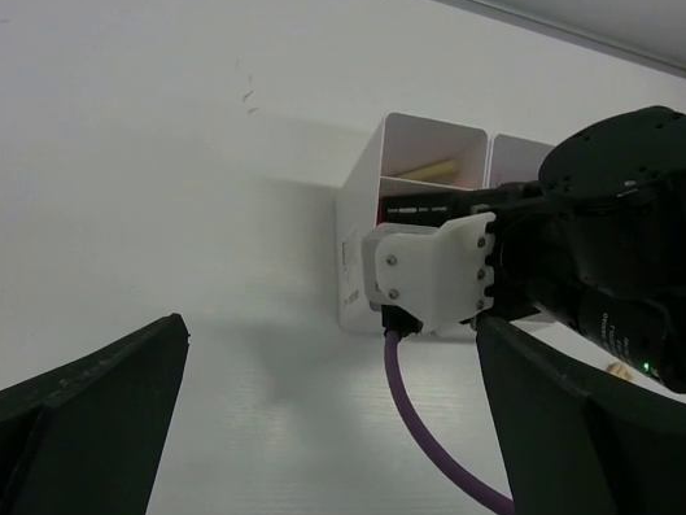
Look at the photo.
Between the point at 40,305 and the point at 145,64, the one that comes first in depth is the point at 40,305.
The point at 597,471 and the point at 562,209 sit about 13 centimeters from each other.
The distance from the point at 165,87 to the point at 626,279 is 44 centimeters.
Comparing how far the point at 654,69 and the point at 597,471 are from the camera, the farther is the point at 654,69.
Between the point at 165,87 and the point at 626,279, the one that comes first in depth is the point at 626,279.
